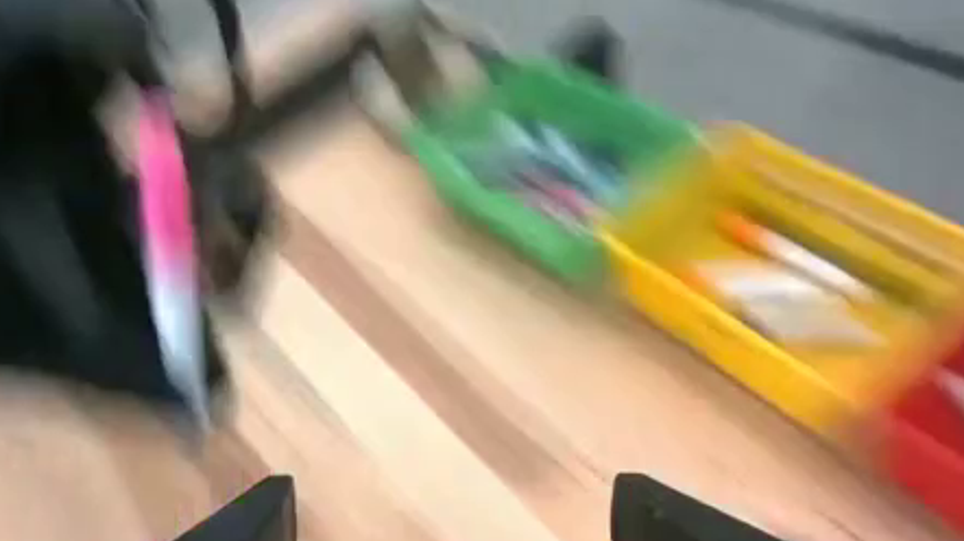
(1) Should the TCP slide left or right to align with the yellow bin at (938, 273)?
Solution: right
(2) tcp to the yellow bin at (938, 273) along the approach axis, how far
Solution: 10 in
